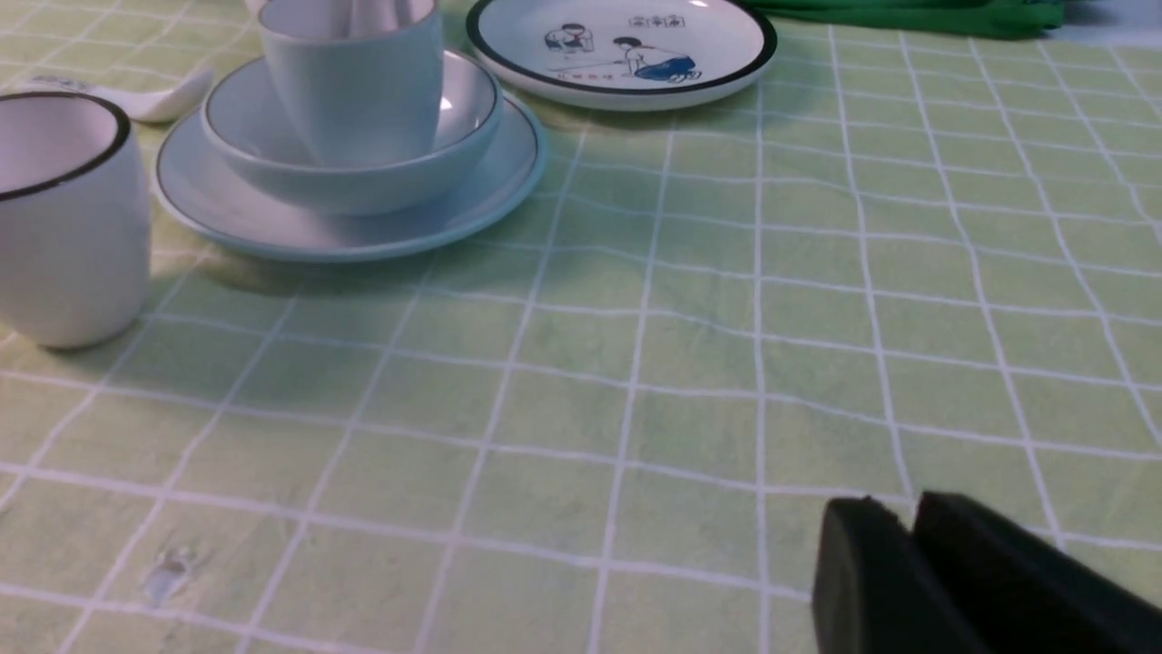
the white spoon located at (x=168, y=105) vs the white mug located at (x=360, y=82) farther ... the white spoon
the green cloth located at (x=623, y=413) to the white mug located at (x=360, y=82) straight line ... 17cm
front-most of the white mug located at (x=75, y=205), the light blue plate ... the white mug
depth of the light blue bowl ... 37cm
